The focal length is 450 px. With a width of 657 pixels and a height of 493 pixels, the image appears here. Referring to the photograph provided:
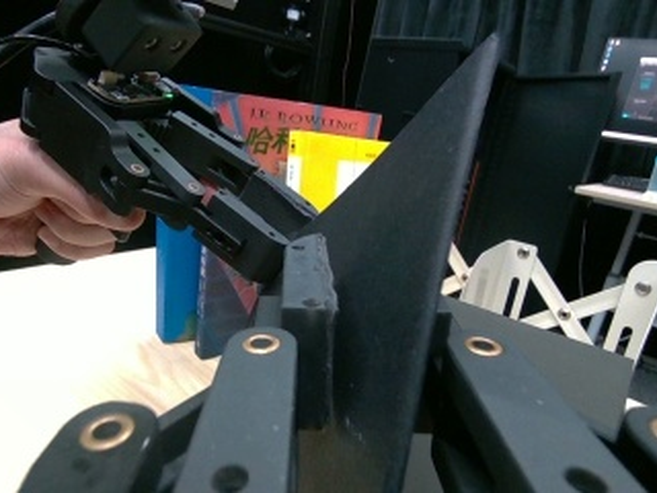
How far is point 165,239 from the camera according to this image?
0.399 m

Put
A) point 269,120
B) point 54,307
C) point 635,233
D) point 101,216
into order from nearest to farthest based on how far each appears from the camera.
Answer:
point 101,216 < point 269,120 < point 54,307 < point 635,233

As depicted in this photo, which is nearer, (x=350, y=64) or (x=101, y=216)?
(x=101, y=216)

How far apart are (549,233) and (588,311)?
5.071 feet

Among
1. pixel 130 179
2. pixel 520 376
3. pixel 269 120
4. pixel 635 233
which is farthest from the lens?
pixel 635 233

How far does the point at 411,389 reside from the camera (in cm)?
6.6

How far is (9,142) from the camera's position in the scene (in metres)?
0.182

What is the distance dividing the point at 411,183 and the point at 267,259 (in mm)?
106

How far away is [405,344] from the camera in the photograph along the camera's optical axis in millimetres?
70

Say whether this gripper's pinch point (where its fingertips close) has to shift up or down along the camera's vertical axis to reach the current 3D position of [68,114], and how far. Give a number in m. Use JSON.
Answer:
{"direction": "up", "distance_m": 0.060}

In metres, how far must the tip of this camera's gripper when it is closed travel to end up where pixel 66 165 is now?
0.130

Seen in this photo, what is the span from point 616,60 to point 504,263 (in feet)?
6.183

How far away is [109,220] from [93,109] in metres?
0.047

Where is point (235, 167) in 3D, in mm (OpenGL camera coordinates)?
(-48, 41, -228)

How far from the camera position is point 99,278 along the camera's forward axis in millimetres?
537

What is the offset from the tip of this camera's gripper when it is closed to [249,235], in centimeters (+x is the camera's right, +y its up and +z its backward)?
(-3.5, 1.3, -6.5)

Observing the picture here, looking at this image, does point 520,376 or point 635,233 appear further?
point 635,233

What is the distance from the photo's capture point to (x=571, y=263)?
190.9 cm

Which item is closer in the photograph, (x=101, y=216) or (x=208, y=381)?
(x=101, y=216)

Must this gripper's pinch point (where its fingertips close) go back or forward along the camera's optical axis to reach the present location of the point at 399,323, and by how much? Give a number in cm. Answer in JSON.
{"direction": "back", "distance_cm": 3.9}

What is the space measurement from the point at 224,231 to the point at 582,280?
2.088m

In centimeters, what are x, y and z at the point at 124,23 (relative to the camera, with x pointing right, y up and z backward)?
(-8.1, 8.9, -17.3)

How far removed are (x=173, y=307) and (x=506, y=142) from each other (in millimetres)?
1965

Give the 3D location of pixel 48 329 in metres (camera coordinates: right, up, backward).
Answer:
(-0.271, -0.081, -0.415)

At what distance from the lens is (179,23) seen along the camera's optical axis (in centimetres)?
19.2

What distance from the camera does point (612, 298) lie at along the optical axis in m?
0.350

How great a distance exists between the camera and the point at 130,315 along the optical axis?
465mm
